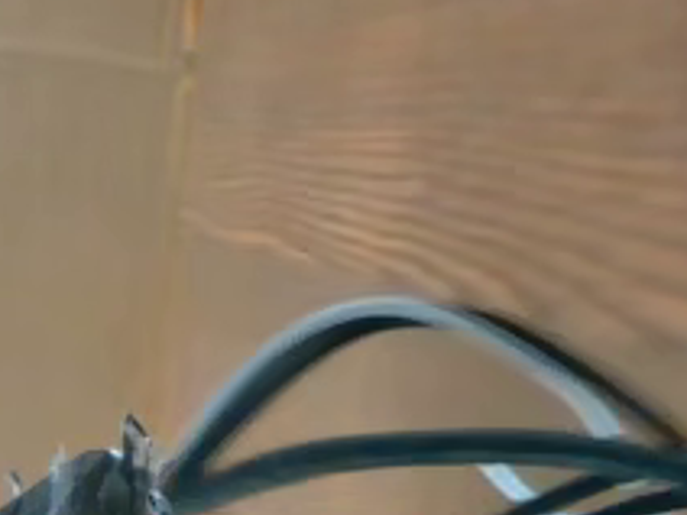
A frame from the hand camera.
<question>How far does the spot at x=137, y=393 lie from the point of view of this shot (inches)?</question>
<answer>36.6 in.</answer>
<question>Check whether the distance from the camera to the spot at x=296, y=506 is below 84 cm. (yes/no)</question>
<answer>Yes.</answer>
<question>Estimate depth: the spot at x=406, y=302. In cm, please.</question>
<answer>Roughly 54.7 cm from the viewpoint.</answer>
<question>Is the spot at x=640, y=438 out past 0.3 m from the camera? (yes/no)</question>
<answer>Yes.</answer>
